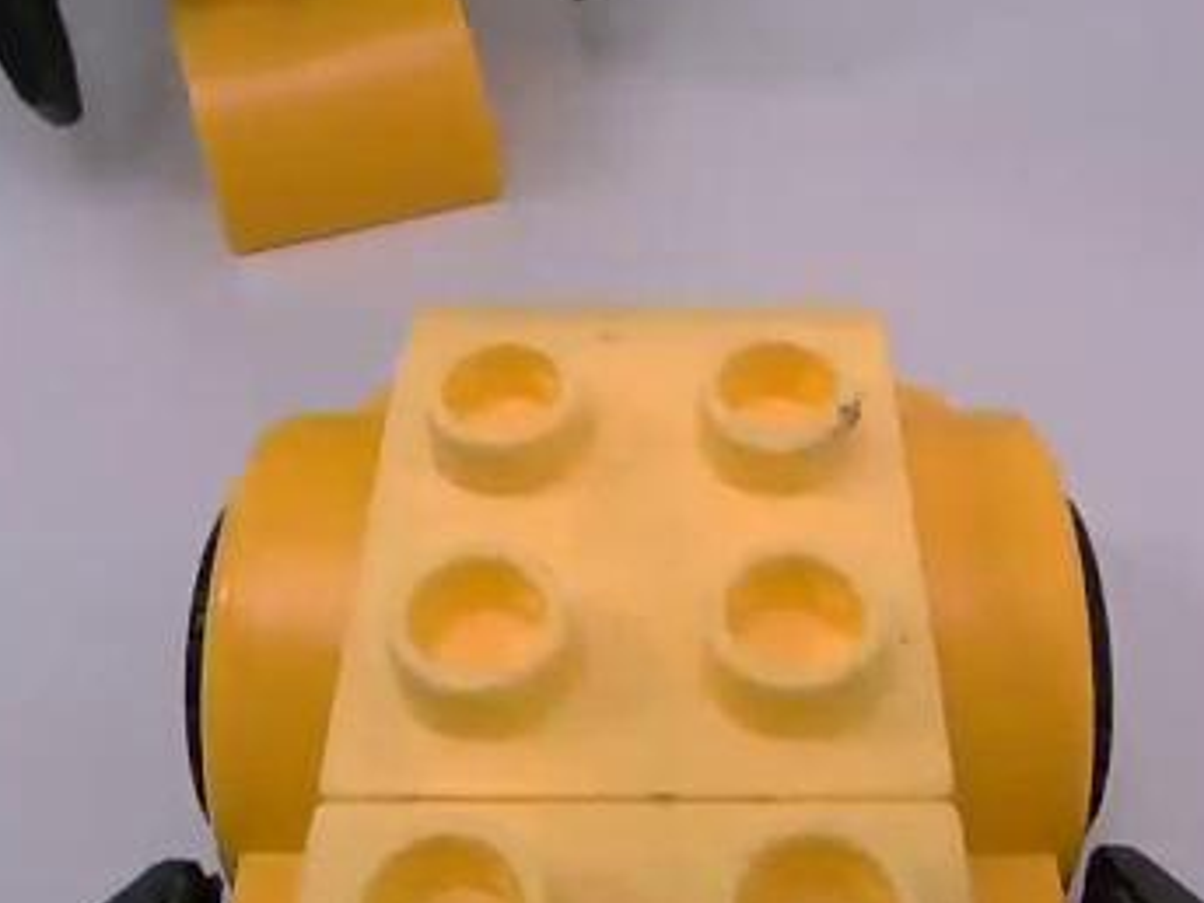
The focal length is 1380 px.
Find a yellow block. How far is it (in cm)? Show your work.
Position in the image: (330, 68)
Endpoints: (186, 72), (459, 12)
Size in pixels = √((459 - 186)² + (72 - 12)²) = 280 px
True size ≈ 3.1 cm
Distance from the camera = focal length · true size / size in pixels = 1380 · 3.1 / 280 = 15.3 cm
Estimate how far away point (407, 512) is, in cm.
8.1
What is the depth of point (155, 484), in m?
0.136
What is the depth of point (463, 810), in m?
0.067
